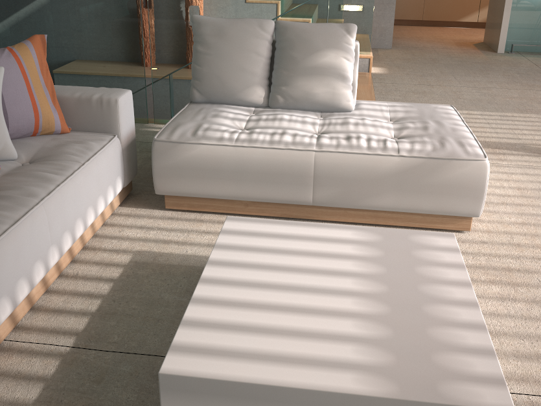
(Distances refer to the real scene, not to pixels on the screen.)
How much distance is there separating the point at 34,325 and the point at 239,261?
30.5 inches

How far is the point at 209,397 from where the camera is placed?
1557 mm

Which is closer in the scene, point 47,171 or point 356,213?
point 47,171

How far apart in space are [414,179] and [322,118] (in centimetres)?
75

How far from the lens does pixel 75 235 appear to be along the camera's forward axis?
239 cm

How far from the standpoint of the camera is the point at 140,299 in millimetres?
2252

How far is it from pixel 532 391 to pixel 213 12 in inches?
116

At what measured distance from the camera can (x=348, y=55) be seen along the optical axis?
3114 millimetres

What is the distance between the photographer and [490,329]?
2.12m

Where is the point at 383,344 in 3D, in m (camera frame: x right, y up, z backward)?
(0.32, -0.39, -1.66)

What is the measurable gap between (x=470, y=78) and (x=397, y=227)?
348cm

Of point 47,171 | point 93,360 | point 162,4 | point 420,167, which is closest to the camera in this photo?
point 93,360

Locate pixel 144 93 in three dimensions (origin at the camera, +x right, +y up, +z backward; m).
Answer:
(-0.91, 0.79, -4.09)

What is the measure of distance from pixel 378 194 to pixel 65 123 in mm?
1526

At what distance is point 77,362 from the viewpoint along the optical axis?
194 cm

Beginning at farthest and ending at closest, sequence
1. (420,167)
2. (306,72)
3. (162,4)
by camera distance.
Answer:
(162,4)
(306,72)
(420,167)

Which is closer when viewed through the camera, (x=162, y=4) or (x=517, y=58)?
(x=162, y=4)

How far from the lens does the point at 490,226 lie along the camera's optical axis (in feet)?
9.31

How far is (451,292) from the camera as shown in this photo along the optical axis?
6.21ft

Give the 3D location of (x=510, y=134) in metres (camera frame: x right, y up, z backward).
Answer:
(1.74, 0.49, -4.10)

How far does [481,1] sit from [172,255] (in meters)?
7.77

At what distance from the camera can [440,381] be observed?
1.53 meters

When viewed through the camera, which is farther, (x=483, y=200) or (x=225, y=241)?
(x=483, y=200)
